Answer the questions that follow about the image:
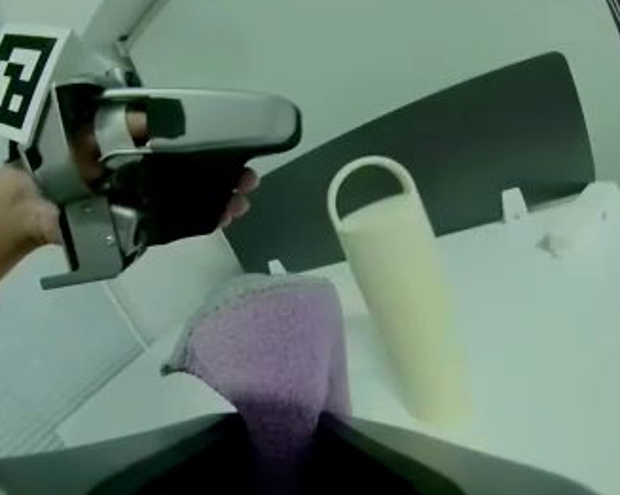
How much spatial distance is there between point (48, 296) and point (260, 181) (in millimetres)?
626

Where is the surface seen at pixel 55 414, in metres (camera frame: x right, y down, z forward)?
(-0.622, 0.399, 0.477)

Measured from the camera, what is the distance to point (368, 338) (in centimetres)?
37.3

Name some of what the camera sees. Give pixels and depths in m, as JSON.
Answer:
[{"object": "purple cloth", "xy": [275, 338], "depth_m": 0.093}]

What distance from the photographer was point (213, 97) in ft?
0.41

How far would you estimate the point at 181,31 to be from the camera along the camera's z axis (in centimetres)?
75.5

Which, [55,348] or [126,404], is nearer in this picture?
[126,404]

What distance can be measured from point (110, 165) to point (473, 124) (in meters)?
0.52

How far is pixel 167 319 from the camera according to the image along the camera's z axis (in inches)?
31.78

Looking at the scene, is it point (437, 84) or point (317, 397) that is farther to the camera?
point (437, 84)

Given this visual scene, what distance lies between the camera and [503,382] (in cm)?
21.5

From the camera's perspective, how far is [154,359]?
2.017 ft

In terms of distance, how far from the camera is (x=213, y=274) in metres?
1.00

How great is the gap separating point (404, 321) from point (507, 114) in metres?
0.44

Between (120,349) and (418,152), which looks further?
(120,349)

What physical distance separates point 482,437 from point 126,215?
292 mm

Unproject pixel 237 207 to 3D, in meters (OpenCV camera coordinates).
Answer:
(-0.048, -0.027, 0.190)

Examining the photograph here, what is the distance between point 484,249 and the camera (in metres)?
0.44
